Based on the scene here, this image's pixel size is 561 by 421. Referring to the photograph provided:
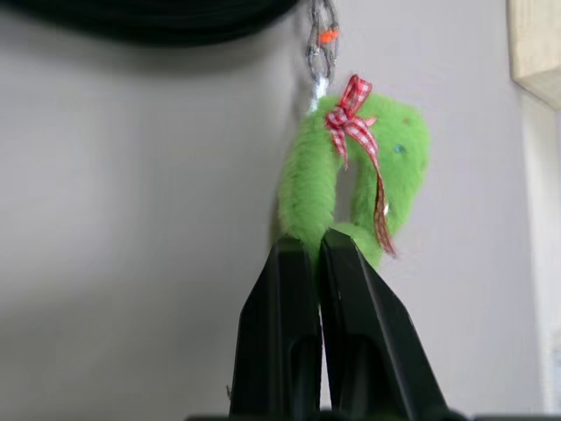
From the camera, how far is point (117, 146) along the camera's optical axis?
0.09m

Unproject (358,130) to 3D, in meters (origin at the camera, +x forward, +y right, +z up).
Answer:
(0.115, 0.027, 0.027)

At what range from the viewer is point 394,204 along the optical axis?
0.13 m

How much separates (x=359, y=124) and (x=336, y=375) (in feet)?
0.26

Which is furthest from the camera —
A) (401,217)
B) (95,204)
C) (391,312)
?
(401,217)

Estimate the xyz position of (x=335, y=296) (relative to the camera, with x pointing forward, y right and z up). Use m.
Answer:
(0.068, 0.012, -0.017)

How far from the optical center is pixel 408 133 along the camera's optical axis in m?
0.13

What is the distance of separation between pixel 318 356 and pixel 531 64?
0.39 metres

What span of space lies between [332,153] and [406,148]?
38 mm

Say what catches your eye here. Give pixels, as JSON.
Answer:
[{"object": "green plush wreath charm", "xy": [351, 176]}]

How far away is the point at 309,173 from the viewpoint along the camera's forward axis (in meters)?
0.10

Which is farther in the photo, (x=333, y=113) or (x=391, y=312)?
(x=333, y=113)

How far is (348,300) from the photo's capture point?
6.7 centimetres

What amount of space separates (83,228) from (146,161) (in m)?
0.03

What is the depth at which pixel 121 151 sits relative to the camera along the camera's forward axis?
95mm

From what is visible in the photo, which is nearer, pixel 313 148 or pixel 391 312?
pixel 391 312

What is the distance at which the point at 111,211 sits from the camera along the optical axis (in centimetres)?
9.4

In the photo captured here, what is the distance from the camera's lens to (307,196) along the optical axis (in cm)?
9.5
